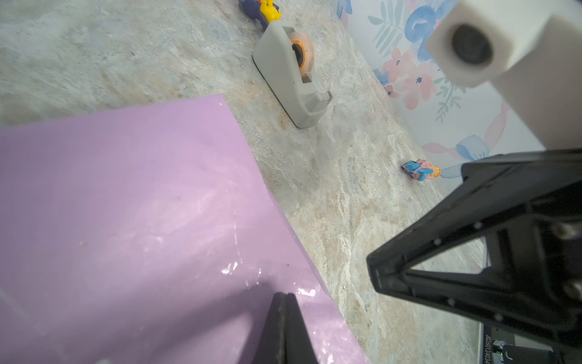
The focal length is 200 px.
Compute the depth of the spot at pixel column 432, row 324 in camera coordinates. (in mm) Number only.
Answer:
281
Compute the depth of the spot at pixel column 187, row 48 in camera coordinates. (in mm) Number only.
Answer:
225
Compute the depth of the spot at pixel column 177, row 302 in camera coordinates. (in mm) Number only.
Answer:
73
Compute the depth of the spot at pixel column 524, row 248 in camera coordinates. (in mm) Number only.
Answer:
83
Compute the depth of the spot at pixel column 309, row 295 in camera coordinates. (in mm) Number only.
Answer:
104
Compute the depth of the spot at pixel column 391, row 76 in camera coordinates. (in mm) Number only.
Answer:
543
